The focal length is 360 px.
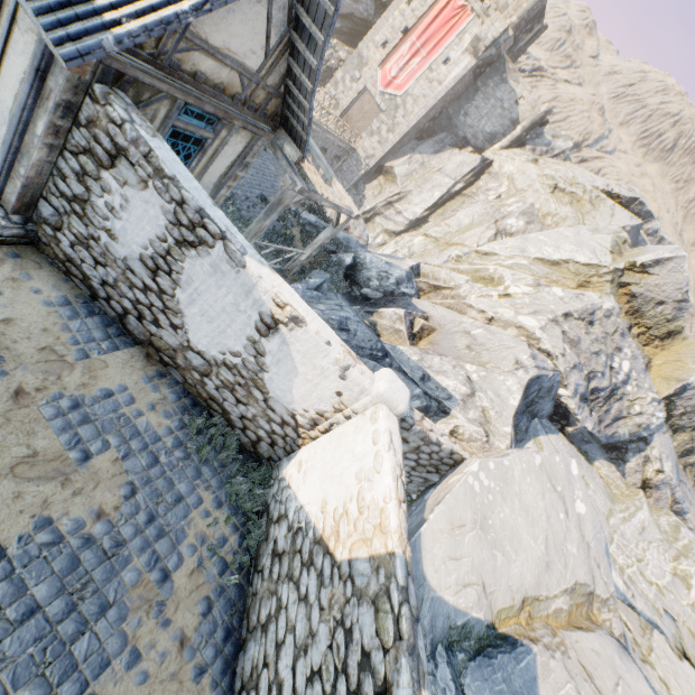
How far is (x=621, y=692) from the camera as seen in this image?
494cm

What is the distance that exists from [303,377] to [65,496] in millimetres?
3532

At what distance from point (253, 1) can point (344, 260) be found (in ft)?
32.6

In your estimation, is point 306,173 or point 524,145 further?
point 524,145

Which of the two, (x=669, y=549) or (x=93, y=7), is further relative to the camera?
(x=669, y=549)

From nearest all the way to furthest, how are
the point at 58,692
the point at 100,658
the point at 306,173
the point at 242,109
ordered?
the point at 58,692, the point at 100,658, the point at 242,109, the point at 306,173

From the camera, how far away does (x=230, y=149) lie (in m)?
7.40

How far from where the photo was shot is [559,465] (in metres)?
7.65

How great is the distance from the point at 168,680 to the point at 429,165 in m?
37.9

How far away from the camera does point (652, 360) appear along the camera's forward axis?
20.9 metres

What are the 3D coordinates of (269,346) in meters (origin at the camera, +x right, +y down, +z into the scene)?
(-1.29, -0.01, 5.92)

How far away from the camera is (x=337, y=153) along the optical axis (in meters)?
34.4

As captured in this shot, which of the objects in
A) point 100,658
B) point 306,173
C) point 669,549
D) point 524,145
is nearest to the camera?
point 100,658

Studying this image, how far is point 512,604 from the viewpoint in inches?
215

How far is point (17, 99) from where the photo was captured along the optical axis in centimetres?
476

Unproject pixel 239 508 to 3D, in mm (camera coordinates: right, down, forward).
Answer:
(-1917, 2851, 6307)

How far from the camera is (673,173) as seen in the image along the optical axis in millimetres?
75891

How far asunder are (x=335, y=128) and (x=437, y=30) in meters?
11.8

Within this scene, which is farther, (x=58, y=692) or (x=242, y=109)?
(x=242, y=109)

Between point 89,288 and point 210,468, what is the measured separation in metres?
3.78

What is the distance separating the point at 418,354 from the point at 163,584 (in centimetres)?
772

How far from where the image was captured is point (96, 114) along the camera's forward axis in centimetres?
483

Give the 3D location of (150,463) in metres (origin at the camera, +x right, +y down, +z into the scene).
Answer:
(-3.10, 1.83, 5.61)
